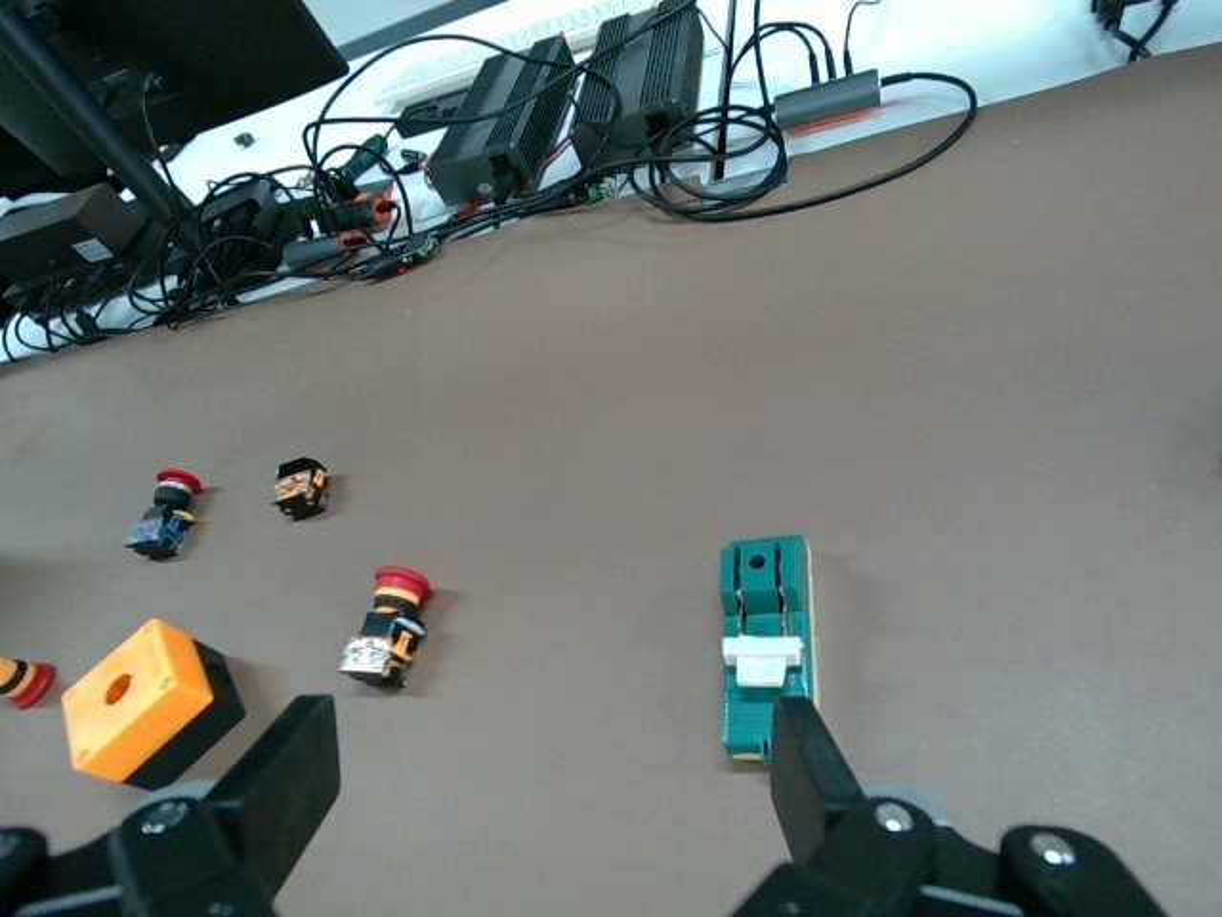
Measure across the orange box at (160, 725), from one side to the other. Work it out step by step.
Real size ≈ 9.3 cm
Edge pixels: (103, 659), (191, 762)
Apparent size = √((191 - 103)² + (762 - 659)²) = 135 px
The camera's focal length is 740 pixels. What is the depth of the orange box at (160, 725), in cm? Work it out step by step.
Depth = focal length · real size / apparent size = 740 · 9.3 / 135 = 51.0 cm
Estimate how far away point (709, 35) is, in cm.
88.3
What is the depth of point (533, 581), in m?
0.498
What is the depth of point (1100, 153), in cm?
54.2
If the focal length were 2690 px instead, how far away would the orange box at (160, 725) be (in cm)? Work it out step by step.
Depth = focal length · real size / apparent size = 2690 · 9.3 / 135 = 185.3 cm
